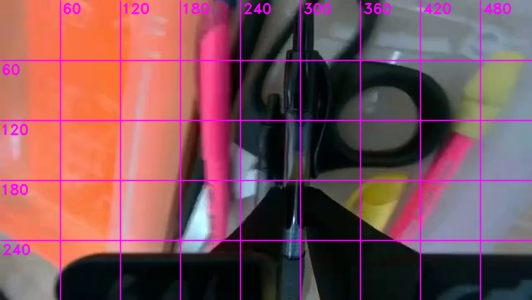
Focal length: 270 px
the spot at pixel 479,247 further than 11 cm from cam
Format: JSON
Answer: {"value": false}
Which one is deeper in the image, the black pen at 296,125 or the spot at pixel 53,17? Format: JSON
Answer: {"value": "spot at pixel 53,17"}
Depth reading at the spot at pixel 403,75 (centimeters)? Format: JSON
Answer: {"value_cm": 8.5}
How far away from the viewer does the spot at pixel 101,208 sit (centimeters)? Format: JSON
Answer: {"value_cm": 18.8}
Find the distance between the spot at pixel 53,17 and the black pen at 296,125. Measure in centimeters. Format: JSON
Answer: {"value_cm": 18.3}
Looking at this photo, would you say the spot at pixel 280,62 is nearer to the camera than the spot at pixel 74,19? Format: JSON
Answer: {"value": true}
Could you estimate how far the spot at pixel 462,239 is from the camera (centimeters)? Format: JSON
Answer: {"value_cm": 8.3}
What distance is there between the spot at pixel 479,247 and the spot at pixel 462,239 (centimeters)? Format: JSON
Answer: {"value_cm": 0.5}
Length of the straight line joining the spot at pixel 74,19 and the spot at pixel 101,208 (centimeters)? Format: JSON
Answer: {"value_cm": 12.4}
